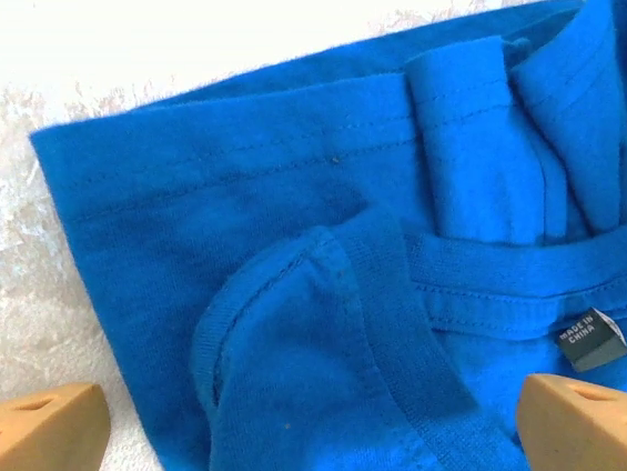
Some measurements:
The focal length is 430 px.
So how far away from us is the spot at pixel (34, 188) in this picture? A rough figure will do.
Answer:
It's about 9 cm away.
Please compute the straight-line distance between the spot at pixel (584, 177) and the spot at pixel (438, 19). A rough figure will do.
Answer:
Close to 6 cm.
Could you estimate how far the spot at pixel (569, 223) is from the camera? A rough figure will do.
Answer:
Roughly 14 cm.
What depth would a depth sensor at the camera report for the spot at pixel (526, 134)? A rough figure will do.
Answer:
About 13 cm.
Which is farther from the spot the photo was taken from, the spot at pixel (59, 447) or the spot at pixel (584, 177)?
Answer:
Farther: the spot at pixel (584, 177)
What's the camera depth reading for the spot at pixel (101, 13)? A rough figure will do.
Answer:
The spot at pixel (101, 13) sits about 10 cm away.
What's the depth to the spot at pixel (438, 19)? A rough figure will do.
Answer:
About 13 cm.
